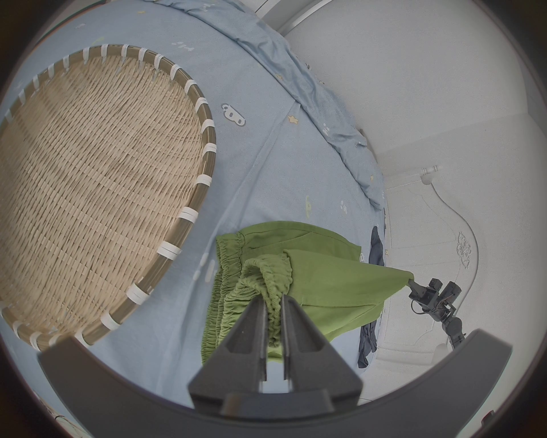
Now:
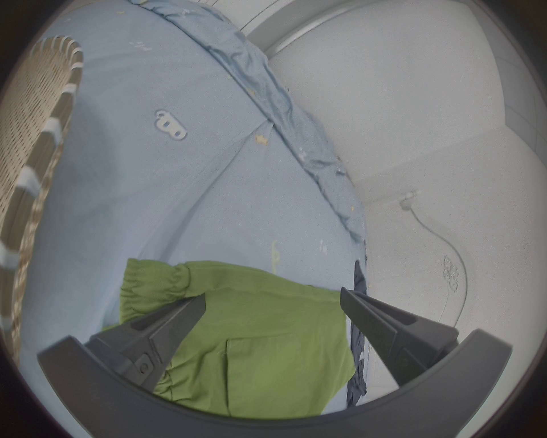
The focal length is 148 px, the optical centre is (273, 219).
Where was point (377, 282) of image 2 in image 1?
[393, 250]
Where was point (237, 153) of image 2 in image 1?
[278, 133]
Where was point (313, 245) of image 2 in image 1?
[335, 204]
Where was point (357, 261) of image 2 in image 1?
[375, 227]
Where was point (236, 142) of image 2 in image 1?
[276, 124]
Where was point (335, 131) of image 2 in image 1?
[357, 102]
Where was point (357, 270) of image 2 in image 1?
[374, 234]
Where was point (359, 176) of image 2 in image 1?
[382, 147]
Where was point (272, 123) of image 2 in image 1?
[299, 104]
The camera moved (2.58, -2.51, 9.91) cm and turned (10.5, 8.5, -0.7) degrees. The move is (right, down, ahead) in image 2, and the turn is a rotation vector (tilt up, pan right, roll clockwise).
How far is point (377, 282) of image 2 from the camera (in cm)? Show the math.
Match in image 1: (393, 250)
Lens distortion: too large to triangulate
Depth ≈ 80.8 cm
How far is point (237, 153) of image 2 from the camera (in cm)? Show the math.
Match in image 1: (278, 133)
Lens distortion: too large to triangulate
Depth ≈ 22.3 cm
